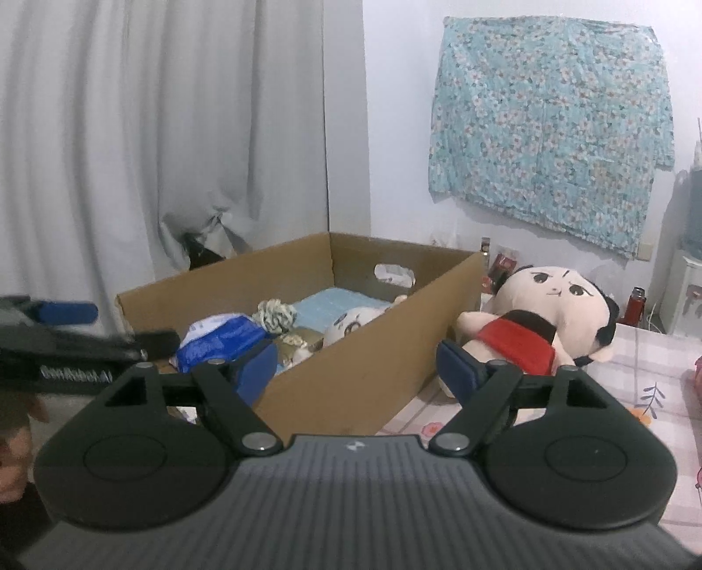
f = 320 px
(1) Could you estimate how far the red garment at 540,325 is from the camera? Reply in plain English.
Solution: Estimated at 25.4 cm.
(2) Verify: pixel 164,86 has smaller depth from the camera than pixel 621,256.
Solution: yes
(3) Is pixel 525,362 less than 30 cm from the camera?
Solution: yes
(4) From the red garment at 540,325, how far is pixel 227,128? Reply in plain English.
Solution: My estimate is 147.5 cm.
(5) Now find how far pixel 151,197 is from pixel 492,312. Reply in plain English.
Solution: Around 140.1 cm, point to point.
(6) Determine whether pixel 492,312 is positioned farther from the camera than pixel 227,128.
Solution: no
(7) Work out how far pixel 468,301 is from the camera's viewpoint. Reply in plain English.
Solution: Looks like 35.7 cm.
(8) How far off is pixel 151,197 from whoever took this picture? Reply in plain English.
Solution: Somewhere near 119.4 cm.
